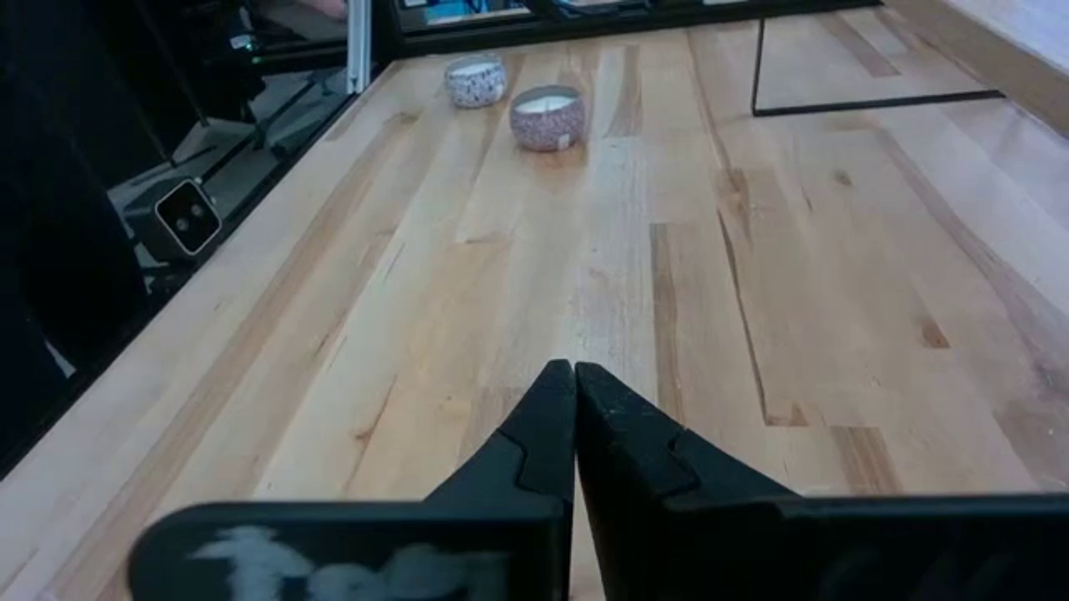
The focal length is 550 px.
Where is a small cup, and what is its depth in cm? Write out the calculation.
Pixel: (476, 84)
Edge pixels: (445, 81), (505, 81)
Apparent size = 505 - 445 = 60 px
Actual size ≈ 6.0 cm
Distance = focal length · actual size / apparent size = 550 · 6.0 / 60 = 55.0 cm
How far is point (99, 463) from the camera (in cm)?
26.8
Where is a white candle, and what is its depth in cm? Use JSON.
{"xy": [547, 102], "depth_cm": 44.4}
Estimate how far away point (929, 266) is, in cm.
28.6
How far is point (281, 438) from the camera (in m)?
0.264
